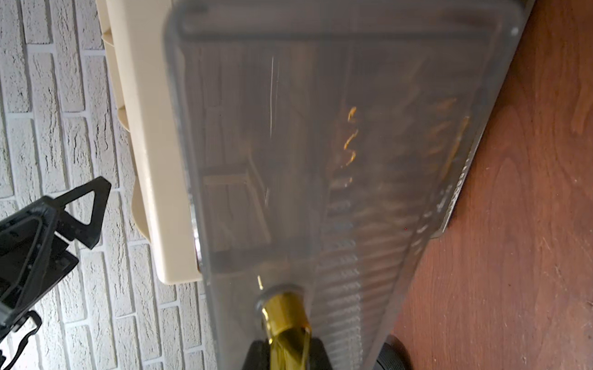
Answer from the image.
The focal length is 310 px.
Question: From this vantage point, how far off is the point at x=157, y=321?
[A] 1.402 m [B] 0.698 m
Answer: B

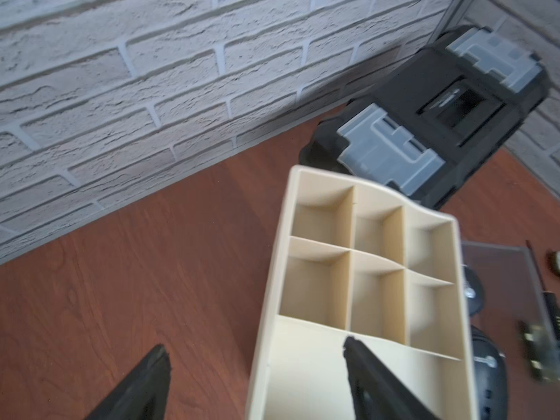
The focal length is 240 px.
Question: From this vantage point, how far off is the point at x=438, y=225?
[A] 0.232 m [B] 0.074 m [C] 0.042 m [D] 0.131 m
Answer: A

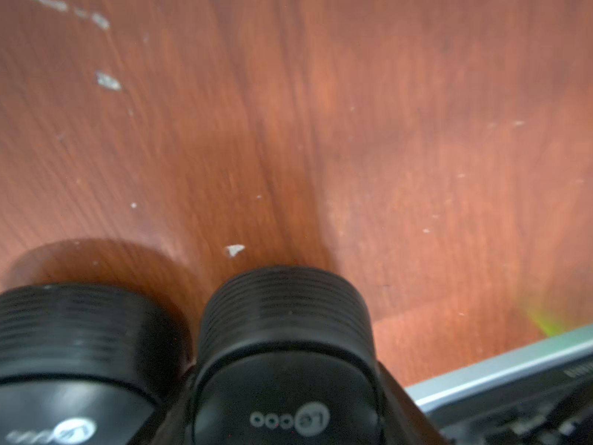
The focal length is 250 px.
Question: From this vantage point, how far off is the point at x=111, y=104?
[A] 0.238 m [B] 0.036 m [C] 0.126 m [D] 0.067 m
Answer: D

